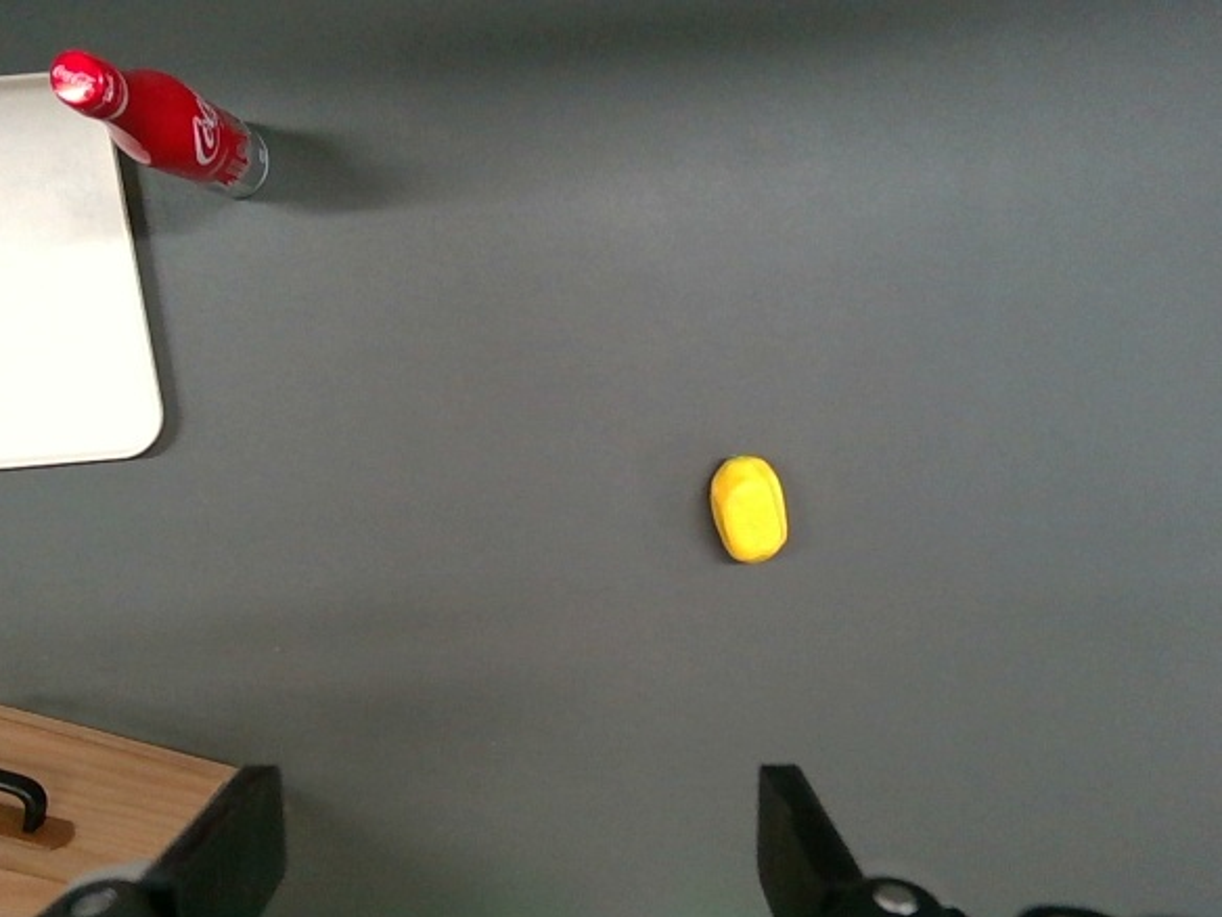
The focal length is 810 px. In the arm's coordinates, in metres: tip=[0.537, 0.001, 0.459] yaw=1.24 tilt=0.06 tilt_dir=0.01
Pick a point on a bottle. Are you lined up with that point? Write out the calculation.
Bottle: pixel (178, 135)
Spot straight below the gripper: (539, 464)
Offset right in the image ~ -0.190 m
Offset up in the image ~ 0.205 m
Image right, in the arm's axes = (cos(yaw), sin(yaw)) = (cos(1.24), sin(1.24)) = (0.325, 0.946)
Image up, in the arm's axes = (-sin(yaw), cos(yaw)) = (-0.946, 0.325)
Move = offset right * image right + offset up * image up = -0.190 * (0.325, 0.946) + 0.205 * (-0.946, 0.325) = (-0.256, -0.113) m
Target = tip + move = (0.537, 0.001) + (-0.256, -0.113) = (0.281, -0.112) m
Distance to move = sqrt((-0.256)**2 + (-0.113)**2) = 0.280 m
Lined up (within 0.02 m)? 0.280 >= 0.02, so no
